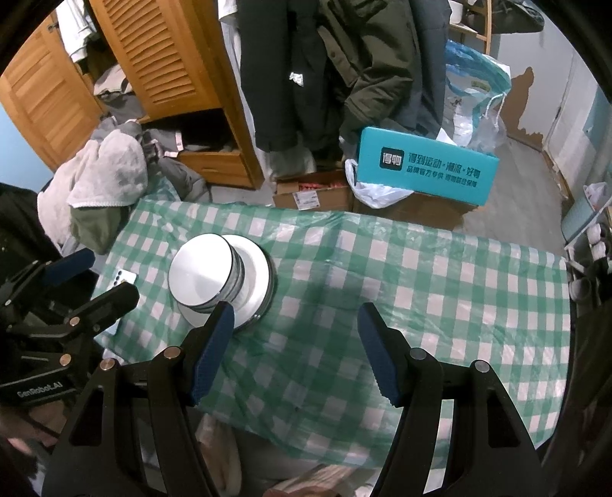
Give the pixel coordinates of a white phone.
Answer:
(124, 277)

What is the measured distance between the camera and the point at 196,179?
93.8 centimetres

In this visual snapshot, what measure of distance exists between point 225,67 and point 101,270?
0.693 m

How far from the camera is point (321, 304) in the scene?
349mm

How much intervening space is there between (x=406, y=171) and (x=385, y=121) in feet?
0.396

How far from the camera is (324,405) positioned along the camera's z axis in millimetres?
276

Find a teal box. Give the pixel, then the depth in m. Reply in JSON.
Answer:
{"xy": [425, 170], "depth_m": 0.444}

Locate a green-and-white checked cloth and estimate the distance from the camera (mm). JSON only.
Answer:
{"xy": [421, 283], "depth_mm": 349}

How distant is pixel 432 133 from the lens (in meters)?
0.407

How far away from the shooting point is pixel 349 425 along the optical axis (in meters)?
0.256

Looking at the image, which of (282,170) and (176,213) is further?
(282,170)

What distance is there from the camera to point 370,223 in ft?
1.296

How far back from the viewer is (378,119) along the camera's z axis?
1.352ft

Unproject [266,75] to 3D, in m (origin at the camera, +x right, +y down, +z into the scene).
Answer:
(-0.068, -0.390, 0.430)

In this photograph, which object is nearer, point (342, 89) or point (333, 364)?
point (333, 364)

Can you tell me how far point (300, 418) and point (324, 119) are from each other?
0.596 meters

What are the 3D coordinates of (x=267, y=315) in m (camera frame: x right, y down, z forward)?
(-0.046, 0.109, 0.365)

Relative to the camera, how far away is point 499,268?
1.051ft

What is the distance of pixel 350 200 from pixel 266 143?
340mm

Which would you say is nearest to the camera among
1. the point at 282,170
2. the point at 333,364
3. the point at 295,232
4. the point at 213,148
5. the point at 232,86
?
the point at 333,364
